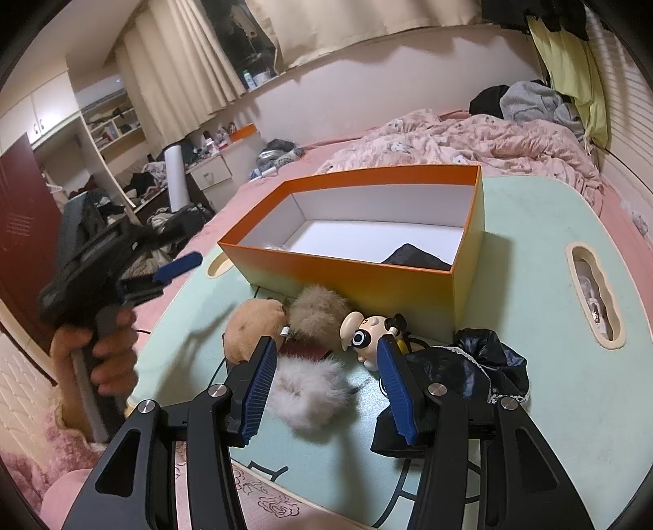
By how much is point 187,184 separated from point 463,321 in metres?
1.995

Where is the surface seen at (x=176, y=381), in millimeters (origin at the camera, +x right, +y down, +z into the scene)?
(-169, 118, 229)

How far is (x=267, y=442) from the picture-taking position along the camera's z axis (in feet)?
0.485

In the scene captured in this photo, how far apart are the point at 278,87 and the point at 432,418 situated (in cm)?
177.2

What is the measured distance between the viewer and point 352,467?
0.117 meters

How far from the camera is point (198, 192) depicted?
1.631m

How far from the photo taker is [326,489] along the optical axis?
0.111 meters

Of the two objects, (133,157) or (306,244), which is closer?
(306,244)

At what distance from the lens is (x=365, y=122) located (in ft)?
4.169

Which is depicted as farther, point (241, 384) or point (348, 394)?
point (348, 394)

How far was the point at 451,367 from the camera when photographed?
0.339 ft

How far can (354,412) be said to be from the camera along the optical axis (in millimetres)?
145

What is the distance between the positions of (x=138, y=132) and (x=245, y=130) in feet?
4.629

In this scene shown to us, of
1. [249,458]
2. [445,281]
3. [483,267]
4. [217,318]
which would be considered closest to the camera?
[445,281]

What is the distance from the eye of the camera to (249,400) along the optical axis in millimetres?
74

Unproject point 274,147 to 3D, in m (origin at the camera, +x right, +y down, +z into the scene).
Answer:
(-0.353, -0.868, 1.497)

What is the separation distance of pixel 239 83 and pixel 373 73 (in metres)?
0.864

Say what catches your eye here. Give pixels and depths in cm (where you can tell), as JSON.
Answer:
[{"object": "tan plush ball", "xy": [249, 326], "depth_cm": 17.3}, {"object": "black lacy cloth", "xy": [469, 367], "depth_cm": 9.8}, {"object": "pink quilt", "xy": [469, 139], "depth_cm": 68.5}, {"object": "mint table", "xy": [550, 367]}, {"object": "grey-brown fur pom", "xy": [318, 310], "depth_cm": 16.5}, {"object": "white fur pom", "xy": [310, 391], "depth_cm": 13.8}]
